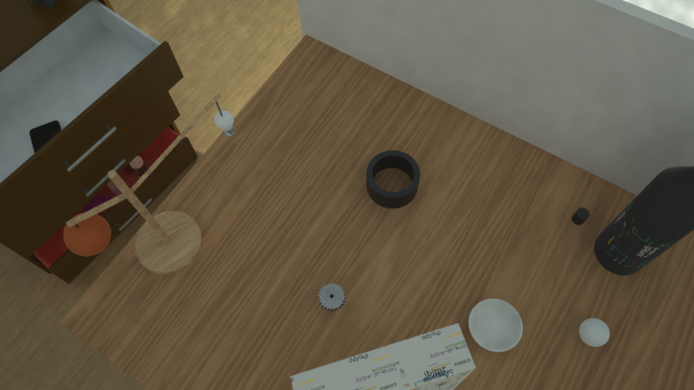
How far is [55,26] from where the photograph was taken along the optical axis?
146.1cm

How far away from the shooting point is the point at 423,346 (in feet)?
2.169

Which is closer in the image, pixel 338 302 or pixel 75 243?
pixel 75 243

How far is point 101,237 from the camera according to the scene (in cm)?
85.4

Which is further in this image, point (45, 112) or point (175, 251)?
point (45, 112)

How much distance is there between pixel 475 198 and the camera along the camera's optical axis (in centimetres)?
106.6

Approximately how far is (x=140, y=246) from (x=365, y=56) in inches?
23.05

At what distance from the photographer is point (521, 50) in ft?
3.066

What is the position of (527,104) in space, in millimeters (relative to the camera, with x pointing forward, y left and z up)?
(1030, -325, 164)

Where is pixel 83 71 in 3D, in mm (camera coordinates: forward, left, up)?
(1577, 729, 342)

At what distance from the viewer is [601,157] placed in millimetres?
1032

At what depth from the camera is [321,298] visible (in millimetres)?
978

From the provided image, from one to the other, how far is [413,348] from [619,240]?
45.7cm

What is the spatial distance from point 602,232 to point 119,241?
1.642m

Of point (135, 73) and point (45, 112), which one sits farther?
point (45, 112)

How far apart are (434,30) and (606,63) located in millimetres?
298

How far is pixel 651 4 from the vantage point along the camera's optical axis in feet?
6.097
